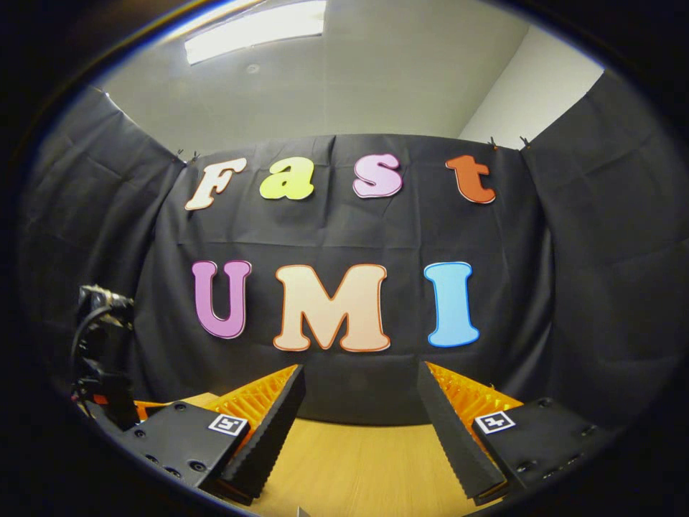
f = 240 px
- Using depth, how far is pixel (374,301) from pixel (275,318)?
- Around 33cm.
- depth of pixel (264,198) relative to pixel (374,301), how much more
- Around 17cm.
- How far back from the lens is pixel (405,118)?
- Around 188cm.
- Tell me how far into the scene pixel (513,200) sits, measured from the camera.
- Around 70cm.
- Distance of pixel (291,268) from the lens?
- Around 75cm.
- Relative to the camera, is pixel (275,318) farther off than pixel (256,117)?
- No.
- How far do you reckon pixel (513,200) is from pixel (405,118)?
- Around 180cm.
